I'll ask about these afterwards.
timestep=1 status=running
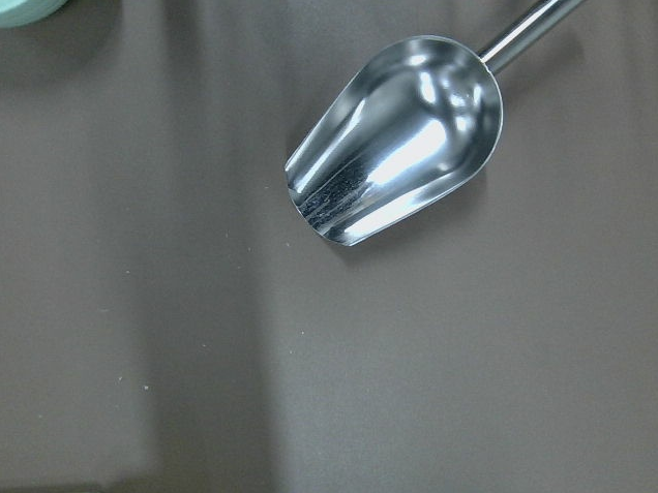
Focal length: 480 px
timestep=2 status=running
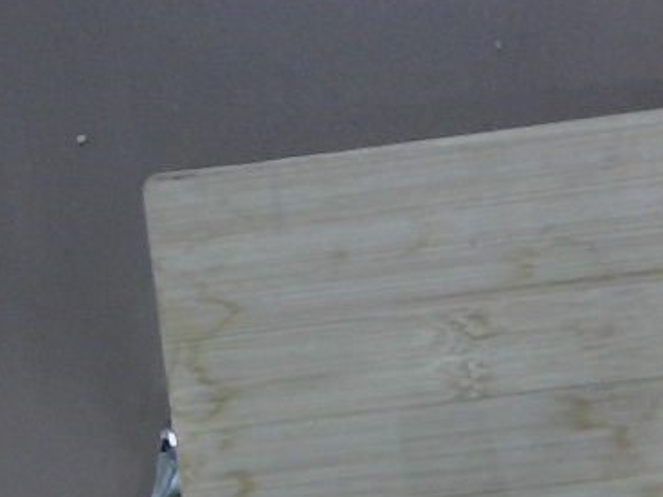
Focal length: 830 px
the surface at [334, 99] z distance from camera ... 22.1 centimetres
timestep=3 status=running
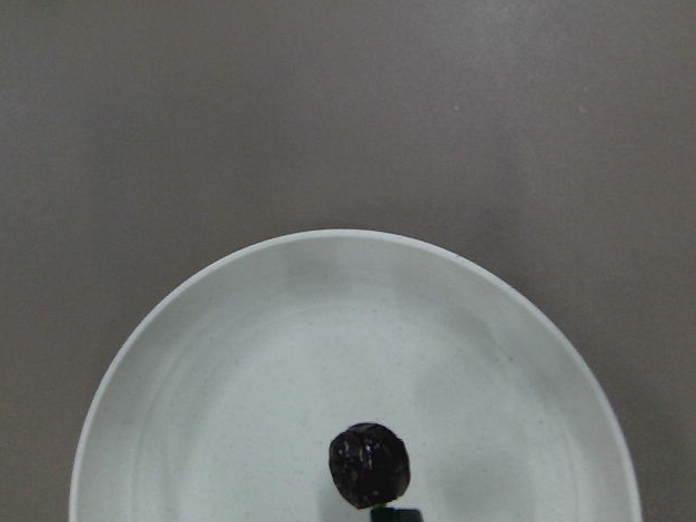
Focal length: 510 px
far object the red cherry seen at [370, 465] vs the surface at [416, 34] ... the surface at [416, 34]
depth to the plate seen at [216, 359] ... 20.9 centimetres
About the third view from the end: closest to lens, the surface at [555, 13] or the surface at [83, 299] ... the surface at [555, 13]
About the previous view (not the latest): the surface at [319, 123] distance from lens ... 22.1 centimetres
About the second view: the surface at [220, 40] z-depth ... 22.5 centimetres
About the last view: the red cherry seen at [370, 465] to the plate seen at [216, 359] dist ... 8.1 centimetres
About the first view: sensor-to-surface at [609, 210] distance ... 33.1 centimetres
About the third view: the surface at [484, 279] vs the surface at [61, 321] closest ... the surface at [484, 279]
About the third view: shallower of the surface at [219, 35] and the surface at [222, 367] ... the surface at [222, 367]
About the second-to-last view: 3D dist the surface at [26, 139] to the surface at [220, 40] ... 5.7 centimetres
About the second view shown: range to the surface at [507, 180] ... 20.0 centimetres
